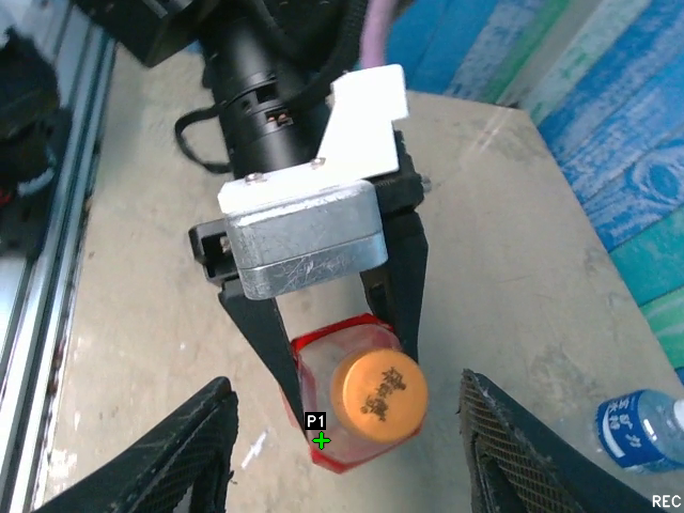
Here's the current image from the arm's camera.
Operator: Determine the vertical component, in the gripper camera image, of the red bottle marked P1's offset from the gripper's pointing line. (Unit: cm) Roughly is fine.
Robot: down 7
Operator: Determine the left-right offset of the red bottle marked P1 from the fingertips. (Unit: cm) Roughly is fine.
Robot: left 1
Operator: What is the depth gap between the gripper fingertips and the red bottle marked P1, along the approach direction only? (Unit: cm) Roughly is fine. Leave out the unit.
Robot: 4
